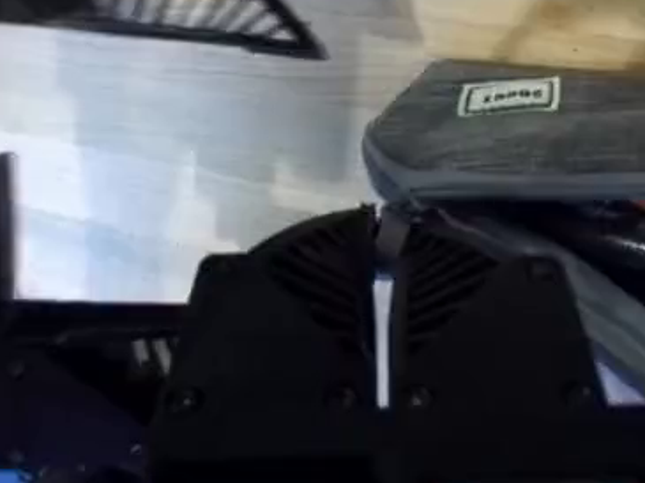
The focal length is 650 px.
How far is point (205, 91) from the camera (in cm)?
34.2
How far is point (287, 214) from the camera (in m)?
0.338
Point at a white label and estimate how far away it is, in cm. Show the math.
Pixel: (518, 96)
Endpoints: (461, 100), (559, 93)
Apparent size = sqrt((559 - 461)^2 + (100 - 93)^2) = 98 px
Physical size: about 3.7 cm
Distance = focal length * physical size / apparent size = 650 * 3.7 / 98 = 24.5 cm
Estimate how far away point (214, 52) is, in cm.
33.6
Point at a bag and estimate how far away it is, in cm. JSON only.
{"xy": [495, 133], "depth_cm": 22.1}
